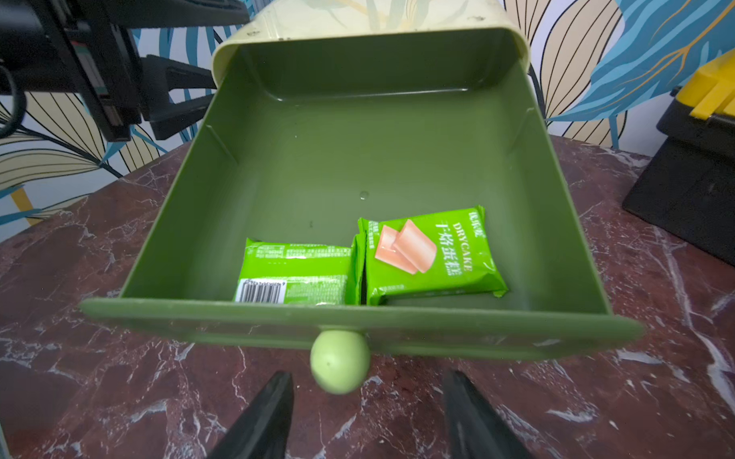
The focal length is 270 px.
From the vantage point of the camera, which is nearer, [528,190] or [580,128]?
[528,190]

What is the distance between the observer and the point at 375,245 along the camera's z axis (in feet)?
0.469

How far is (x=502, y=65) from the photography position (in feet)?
0.597

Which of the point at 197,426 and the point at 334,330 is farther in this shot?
the point at 197,426

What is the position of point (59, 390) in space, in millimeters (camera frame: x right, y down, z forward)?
(-297, 145, 259)

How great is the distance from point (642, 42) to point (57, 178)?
0.945 meters

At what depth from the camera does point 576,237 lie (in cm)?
11.1

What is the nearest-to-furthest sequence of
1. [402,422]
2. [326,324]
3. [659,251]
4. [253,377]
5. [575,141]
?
[326,324]
[402,422]
[253,377]
[659,251]
[575,141]

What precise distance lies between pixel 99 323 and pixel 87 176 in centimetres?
35.6

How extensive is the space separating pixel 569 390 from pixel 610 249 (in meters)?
0.177

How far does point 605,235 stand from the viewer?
33.0 centimetres

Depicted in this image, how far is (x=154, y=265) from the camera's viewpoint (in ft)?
0.429

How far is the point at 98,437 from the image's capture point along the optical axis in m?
0.232

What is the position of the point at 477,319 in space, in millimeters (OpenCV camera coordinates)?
(32, 24, 78)

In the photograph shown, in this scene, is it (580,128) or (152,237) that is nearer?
(152,237)

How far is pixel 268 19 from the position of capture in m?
0.187

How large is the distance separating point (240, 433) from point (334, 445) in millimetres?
190

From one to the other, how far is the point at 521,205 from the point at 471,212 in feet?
0.109

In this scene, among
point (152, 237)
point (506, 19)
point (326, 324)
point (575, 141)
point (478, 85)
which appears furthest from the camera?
point (575, 141)

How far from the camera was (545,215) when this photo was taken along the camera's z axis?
0.437 ft

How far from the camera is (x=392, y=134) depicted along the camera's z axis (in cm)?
20.6

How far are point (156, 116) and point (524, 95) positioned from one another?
242mm

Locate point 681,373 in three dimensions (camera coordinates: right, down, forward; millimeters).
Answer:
(268, 115, 232)
